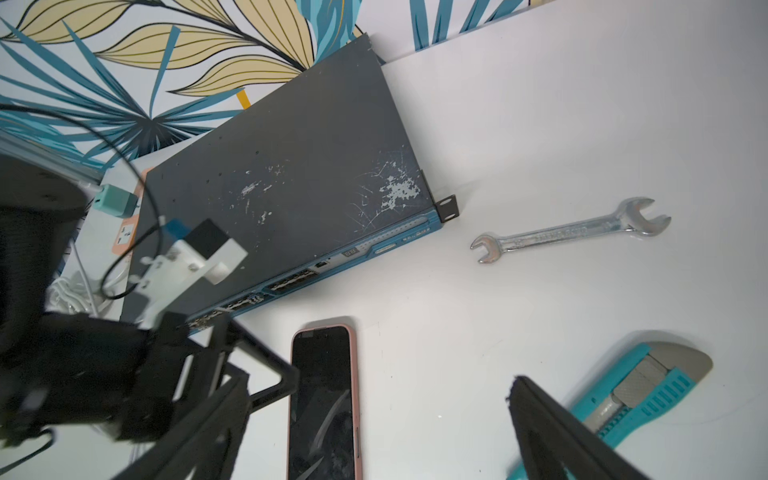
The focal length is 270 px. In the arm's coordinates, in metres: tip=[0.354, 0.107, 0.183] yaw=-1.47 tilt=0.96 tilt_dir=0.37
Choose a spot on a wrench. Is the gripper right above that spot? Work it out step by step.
Wrench: pixel (569, 233)
Spot straight below the gripper: (446, 381)
Offset right in the picture ≈ 0.121 m
Offset up in the picture ≈ 0.113 m
Picture right, in the arm's axes = (cos(yaw), sin(yaw)) = (cos(-1.47), sin(-1.47)) = (0.101, -0.995)
Picture up, in the arm's axes = (-sin(yaw), cos(yaw)) = (0.995, 0.101)
Move = offset right × picture right + offset up × picture up = 0.121 × (0.101, -0.995) + 0.113 × (0.995, 0.101) = (0.125, -0.109) m
New position = tip + move = (0.354, 0.107) + (0.125, -0.109) = (0.479, -0.002) m
Length of the move = √(0.125² + (-0.109)²) = 0.166 m
Lined up (within 0.02 m)? 0.166 ≥ 0.02, so no
